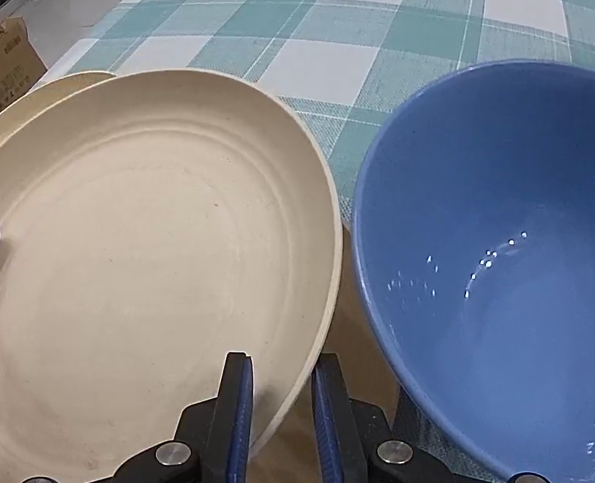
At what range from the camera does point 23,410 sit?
14.5 cm

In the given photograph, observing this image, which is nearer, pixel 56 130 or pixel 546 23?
pixel 56 130

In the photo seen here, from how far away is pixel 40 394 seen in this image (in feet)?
0.49

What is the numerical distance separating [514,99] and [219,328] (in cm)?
14.9

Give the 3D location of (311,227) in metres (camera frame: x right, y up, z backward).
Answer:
(0.005, 0.005, -0.151)

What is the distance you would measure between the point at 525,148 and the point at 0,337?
245 mm

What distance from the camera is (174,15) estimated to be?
406 millimetres

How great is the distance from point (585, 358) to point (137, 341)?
0.18 meters

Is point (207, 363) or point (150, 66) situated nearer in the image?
point (207, 363)

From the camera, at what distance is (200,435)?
0.08 metres

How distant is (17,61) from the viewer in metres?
1.00

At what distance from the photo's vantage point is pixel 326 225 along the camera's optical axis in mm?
140

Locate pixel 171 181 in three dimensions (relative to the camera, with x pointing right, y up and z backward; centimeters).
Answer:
(-5.3, 2.6, -18.4)

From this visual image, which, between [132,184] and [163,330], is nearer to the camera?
[163,330]

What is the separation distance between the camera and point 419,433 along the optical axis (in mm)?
171

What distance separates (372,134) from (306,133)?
122 millimetres

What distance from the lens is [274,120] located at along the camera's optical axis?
6.61 inches
